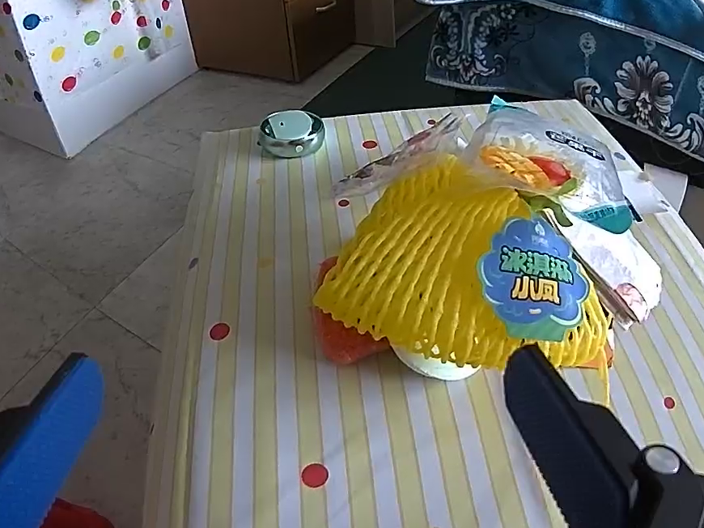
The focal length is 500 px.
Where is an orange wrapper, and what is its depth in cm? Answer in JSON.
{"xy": [341, 343], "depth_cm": 30.7}
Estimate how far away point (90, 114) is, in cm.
142.0
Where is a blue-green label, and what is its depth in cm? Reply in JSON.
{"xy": [532, 278], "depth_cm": 23.1}
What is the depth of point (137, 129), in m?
1.482
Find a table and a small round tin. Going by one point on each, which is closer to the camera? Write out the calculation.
Table: at (386, 493), depth ~ 24.4 cm
Small round tin: at (293, 134), depth ~ 49.6 cm
Depths: 24.4 < 49.6
Answer: table
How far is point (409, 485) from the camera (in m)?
0.246
